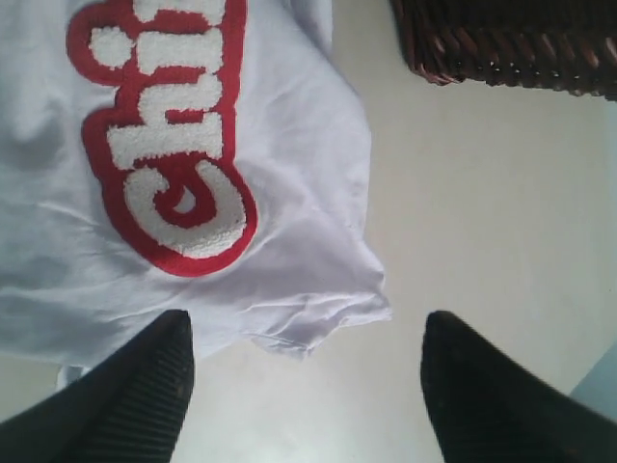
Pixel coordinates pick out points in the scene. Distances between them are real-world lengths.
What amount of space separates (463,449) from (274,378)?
0.307m

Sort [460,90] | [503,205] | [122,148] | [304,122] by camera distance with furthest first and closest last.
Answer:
[503,205] → [460,90] → [304,122] → [122,148]

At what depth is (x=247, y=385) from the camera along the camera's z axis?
1.219 feet

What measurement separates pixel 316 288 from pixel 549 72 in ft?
0.690

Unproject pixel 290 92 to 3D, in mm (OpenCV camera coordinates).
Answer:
(-10, -72, 284)

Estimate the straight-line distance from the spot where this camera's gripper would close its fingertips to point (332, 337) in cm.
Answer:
29.9

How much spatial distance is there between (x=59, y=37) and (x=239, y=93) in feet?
0.308

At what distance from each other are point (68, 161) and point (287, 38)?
132 millimetres

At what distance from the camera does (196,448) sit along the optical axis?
358 mm

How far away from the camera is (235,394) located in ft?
1.206

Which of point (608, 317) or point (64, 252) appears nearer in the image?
point (64, 252)

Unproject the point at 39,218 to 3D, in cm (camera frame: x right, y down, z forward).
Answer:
(-12.2, 0.3, 21.9)

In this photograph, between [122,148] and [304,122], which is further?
[304,122]

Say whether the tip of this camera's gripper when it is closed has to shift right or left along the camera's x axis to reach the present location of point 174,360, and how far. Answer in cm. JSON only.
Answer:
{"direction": "left", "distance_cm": 3.1}

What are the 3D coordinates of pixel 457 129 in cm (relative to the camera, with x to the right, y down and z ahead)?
(13.7, -7.5, 43.4)

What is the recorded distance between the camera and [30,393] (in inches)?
11.01

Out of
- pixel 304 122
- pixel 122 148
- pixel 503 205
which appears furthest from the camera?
pixel 503 205

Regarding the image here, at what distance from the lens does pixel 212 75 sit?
0.868ft

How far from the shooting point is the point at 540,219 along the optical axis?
53.9cm

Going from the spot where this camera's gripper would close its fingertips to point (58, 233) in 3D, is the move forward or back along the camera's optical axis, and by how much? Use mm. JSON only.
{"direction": "forward", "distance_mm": 102}

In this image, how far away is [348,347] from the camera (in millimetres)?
423

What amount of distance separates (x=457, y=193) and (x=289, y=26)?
0.256 metres

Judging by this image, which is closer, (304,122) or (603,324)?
(304,122)

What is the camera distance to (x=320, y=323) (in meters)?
0.367

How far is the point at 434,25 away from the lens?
0.341 metres

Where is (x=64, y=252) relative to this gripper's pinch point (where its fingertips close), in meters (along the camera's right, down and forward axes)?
(-0.115, -0.015, 0.104)

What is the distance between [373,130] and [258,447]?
274 mm
